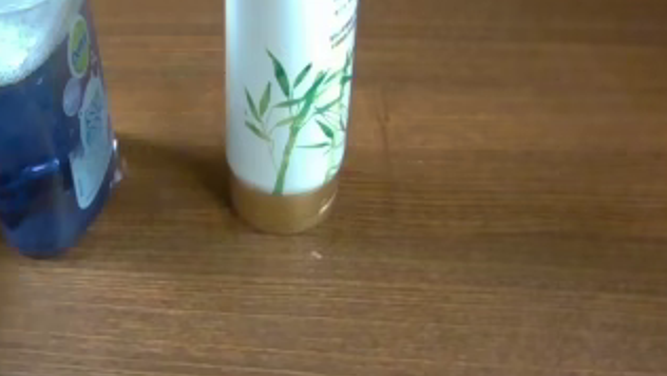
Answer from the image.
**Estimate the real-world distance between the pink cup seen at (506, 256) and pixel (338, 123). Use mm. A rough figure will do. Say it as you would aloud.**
Not in frame

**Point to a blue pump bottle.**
(26, 83)

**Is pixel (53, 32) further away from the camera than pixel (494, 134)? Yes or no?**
No

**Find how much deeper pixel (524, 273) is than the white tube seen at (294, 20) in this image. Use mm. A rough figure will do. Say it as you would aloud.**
Seventy-two millimetres

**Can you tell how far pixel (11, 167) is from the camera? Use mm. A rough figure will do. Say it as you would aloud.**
Two hundred thirty-eight millimetres

